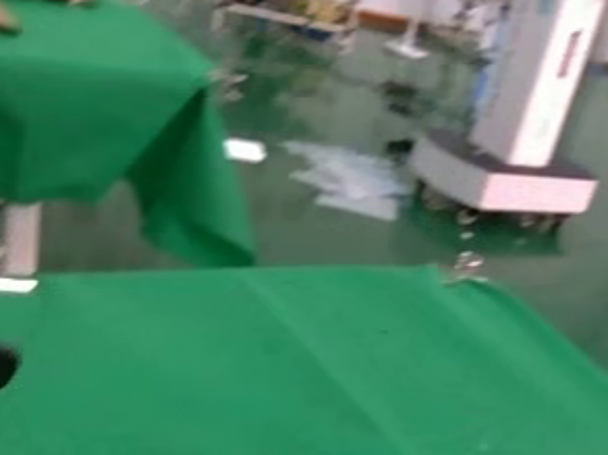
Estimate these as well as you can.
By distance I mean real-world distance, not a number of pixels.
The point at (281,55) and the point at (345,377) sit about 4.32 m from each other.
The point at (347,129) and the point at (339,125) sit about 0.06 m from each other.
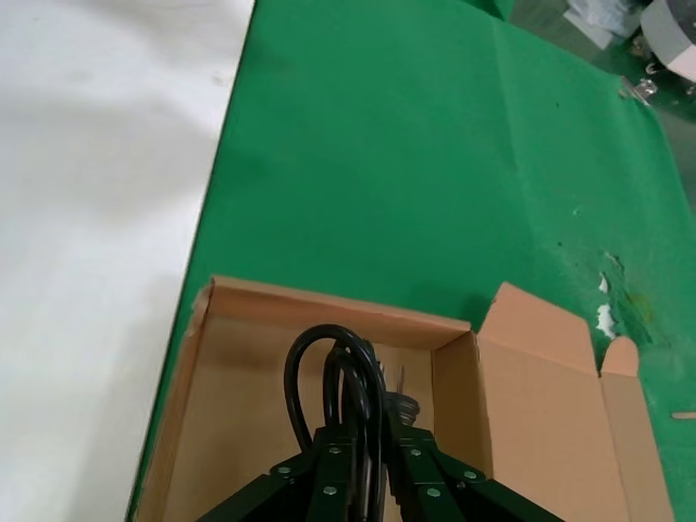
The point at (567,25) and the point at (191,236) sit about 2.64 m from each other.
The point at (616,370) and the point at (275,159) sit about 0.36 m from each other.
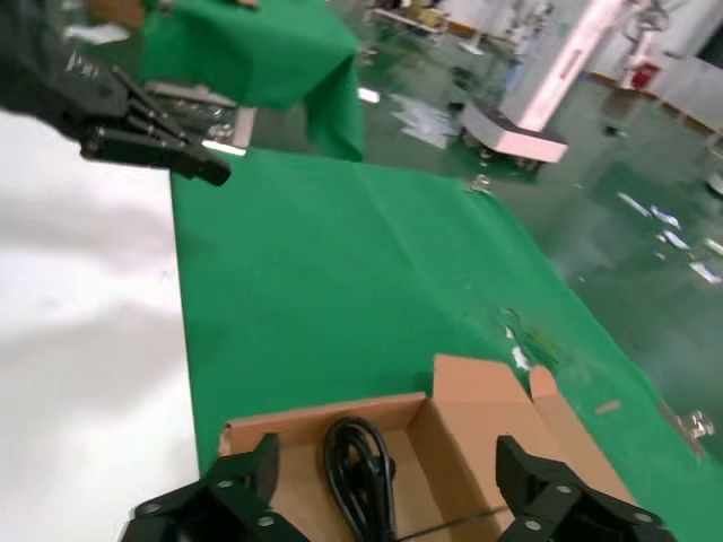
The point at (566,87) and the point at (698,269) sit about 1.46 m from each other.
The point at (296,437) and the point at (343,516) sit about 0.07 m from each other.
